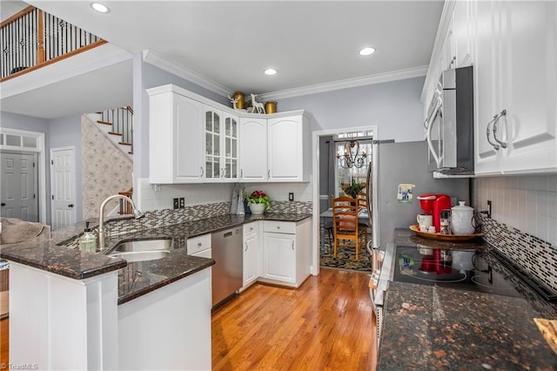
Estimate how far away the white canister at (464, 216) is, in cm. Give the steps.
Edges: (463, 201), (463, 235)
Real size: about 25.1 cm
Size in pixels = 235 - 201 = 34 px
Focal length: about 280 px
Depth = focal length * real size / size in pixels = 280 * 25.1 / 34 = 206.7 cm
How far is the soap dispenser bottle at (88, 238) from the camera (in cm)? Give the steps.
Edges: (87, 221), (87, 252)
Real size: about 19.3 cm
Size in pixels = 252 - 221 = 31 px
Depth = focal length * real size / size in pixels = 280 * 19.3 / 31 = 174.3 cm
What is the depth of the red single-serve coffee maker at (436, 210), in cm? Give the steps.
Edges: (437, 193), (437, 232)
Real size: about 31.9 cm
Size in pixels = 232 - 193 = 39 px
Depth = focal length * real size / size in pixels = 280 * 31.9 / 39 = 229.0 cm
